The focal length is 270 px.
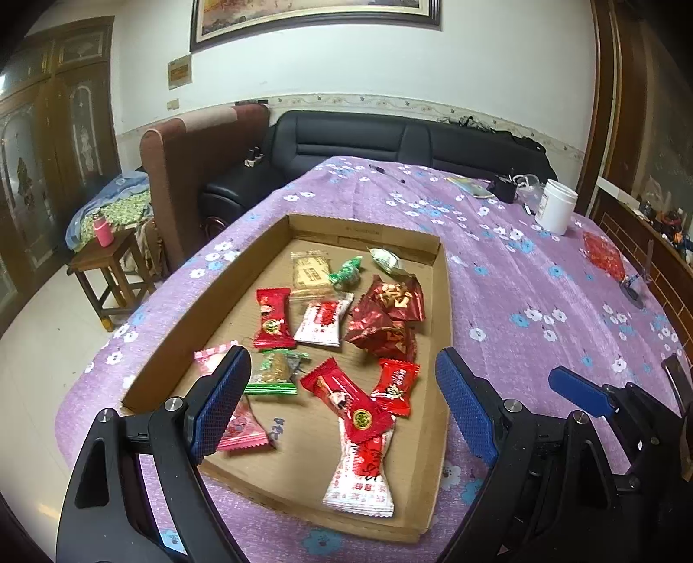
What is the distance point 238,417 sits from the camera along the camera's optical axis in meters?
0.147

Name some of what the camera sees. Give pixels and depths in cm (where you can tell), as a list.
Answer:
- green twisted candy (345, 275): 27.1 cm
- green-edged clear packet (277, 373)
- red wrapper (347, 401): 16.2 cm
- red net bag (603, 256)
- white jar (557, 206): 41.9 cm
- pink wrapper (241, 429): 14.2 cm

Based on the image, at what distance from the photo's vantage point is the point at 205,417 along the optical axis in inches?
2.62

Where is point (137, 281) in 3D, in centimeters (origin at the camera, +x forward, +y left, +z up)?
(132.9, 131.1, 1.1)

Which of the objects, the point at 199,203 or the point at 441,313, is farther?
the point at 199,203

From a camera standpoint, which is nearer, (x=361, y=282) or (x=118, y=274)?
(x=361, y=282)

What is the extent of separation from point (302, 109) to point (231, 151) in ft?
2.011

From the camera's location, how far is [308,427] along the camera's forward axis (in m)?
0.164

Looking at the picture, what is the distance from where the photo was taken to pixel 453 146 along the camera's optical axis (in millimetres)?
1306

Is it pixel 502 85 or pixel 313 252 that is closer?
pixel 313 252

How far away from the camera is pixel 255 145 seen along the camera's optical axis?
1480mm

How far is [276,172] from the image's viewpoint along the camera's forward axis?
4.847ft

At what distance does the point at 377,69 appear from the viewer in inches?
51.10

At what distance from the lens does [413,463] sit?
146mm

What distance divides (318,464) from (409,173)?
66.8 cm

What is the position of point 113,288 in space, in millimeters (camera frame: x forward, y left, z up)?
(1124, 1332, -32)

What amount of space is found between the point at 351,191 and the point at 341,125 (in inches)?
45.61

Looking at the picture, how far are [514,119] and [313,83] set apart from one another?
1.363 meters
